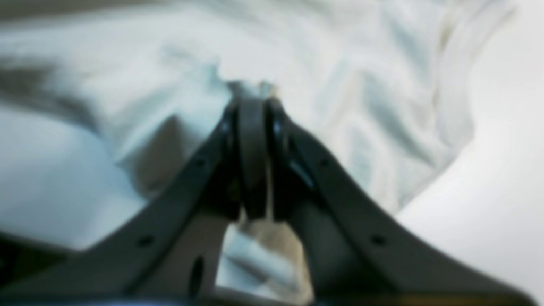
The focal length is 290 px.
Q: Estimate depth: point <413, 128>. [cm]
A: About 20.8 cm.
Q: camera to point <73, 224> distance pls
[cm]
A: About 17.3 cm.
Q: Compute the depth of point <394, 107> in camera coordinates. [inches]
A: About 8.1 in.
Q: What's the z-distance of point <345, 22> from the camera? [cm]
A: About 21.7 cm.
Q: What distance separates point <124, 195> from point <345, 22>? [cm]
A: About 19.6 cm.
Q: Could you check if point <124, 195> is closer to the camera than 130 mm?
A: Nope.
